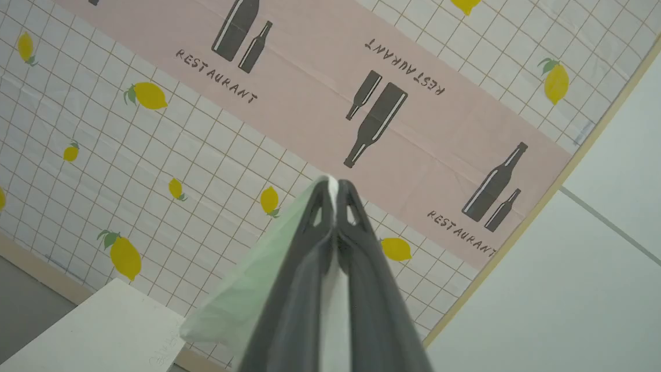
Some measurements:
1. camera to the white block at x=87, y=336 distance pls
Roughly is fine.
20 inches.
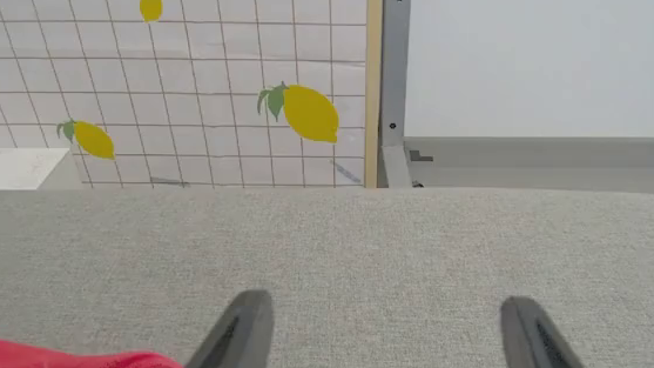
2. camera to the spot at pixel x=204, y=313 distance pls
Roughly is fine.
11 inches.
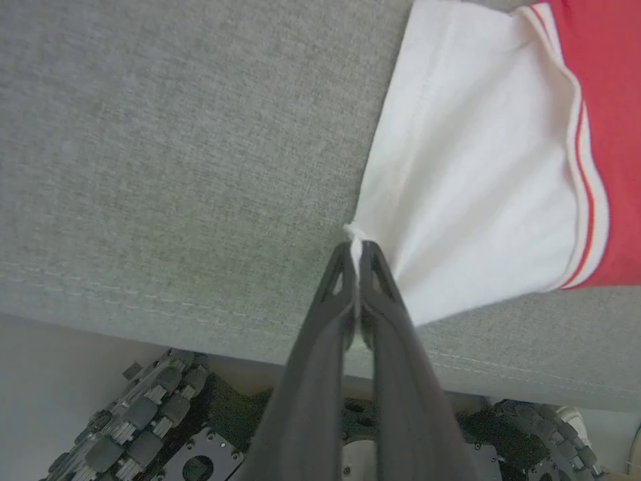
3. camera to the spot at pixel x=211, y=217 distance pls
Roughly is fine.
5 inches.
